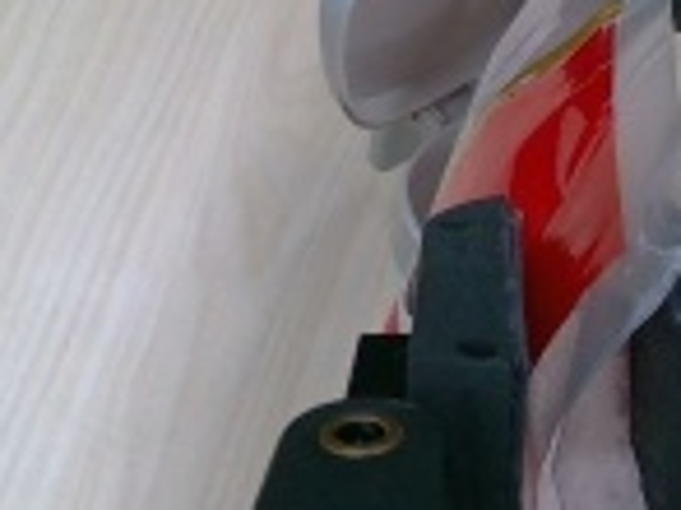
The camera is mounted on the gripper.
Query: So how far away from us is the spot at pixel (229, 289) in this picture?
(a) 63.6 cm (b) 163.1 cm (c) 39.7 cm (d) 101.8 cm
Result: c
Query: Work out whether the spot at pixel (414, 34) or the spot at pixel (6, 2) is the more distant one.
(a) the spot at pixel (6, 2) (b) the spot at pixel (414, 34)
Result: a
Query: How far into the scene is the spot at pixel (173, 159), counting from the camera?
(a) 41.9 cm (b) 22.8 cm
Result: a
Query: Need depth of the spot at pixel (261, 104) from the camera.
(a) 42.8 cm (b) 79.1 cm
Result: a
